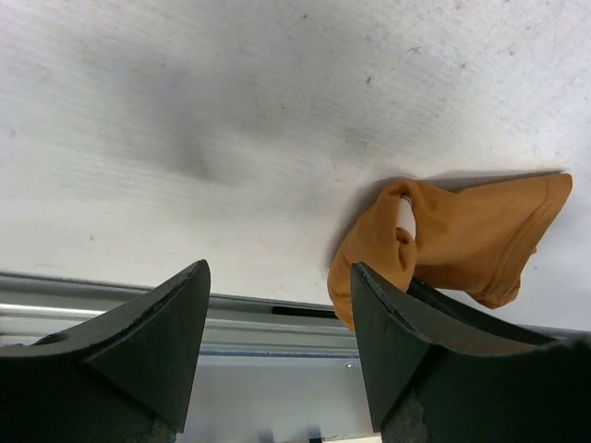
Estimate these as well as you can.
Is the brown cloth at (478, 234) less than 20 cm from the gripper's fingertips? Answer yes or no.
Yes

